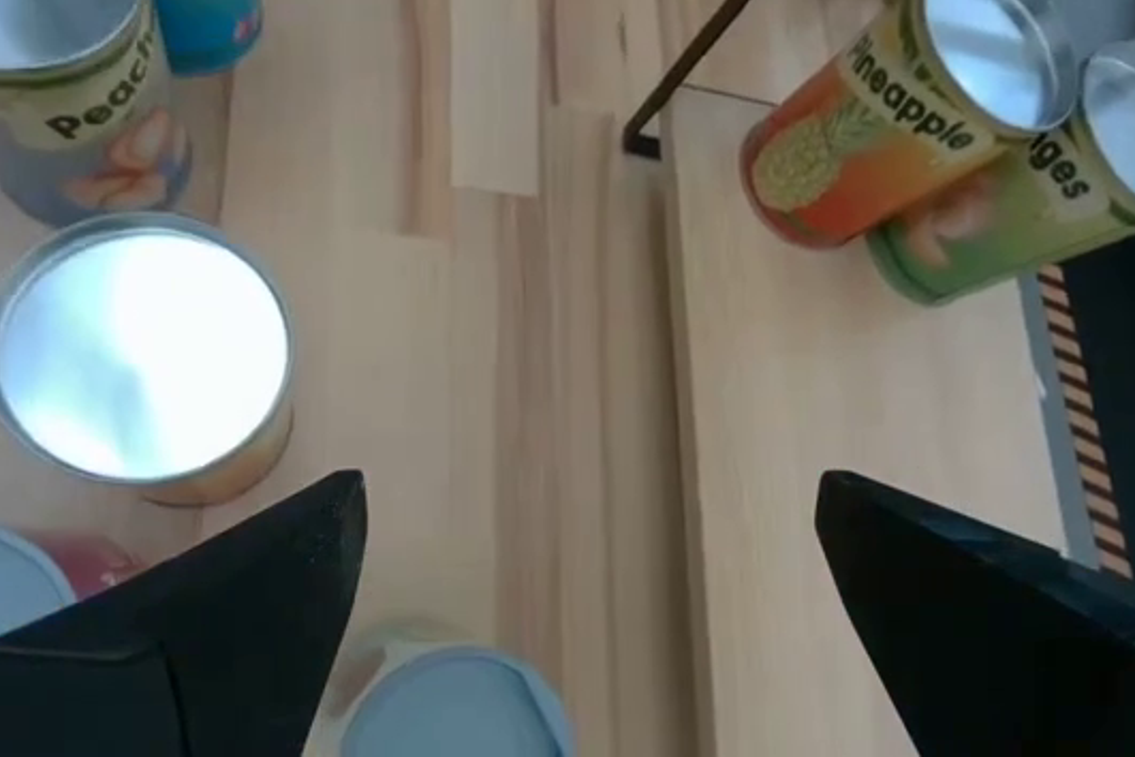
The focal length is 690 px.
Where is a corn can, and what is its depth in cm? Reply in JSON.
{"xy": [140, 362], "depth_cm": 16.3}
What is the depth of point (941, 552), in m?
0.08
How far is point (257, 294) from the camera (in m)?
0.17
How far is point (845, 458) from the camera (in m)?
0.29
